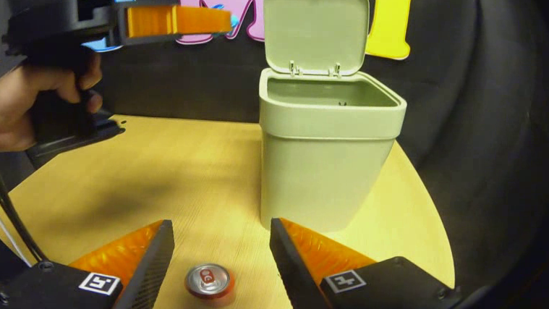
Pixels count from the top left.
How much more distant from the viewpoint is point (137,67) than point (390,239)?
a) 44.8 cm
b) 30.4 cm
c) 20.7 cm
c)

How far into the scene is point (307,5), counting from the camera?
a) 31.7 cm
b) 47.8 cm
a)

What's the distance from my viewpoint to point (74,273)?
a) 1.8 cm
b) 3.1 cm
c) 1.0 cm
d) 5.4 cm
d)

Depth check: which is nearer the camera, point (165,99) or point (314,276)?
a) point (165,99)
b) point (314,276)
b)

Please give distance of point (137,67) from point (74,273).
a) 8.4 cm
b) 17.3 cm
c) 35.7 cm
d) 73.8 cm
d)

